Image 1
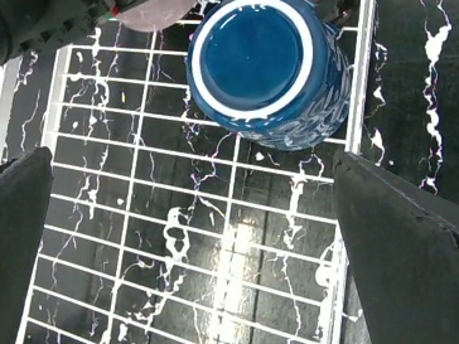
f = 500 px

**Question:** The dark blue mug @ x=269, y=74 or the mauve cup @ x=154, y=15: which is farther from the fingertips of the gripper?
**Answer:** the mauve cup

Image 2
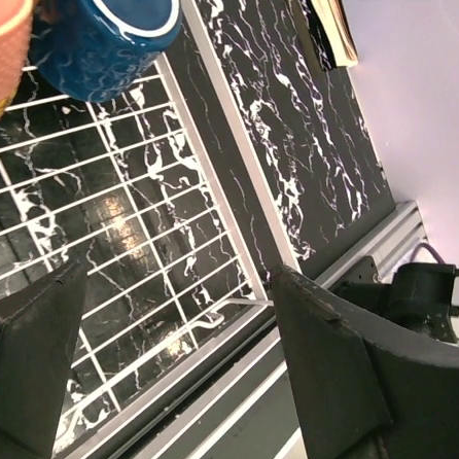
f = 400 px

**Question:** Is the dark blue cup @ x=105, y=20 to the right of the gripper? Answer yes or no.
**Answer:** no

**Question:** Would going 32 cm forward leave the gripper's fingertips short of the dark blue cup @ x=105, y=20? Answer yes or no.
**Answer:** no

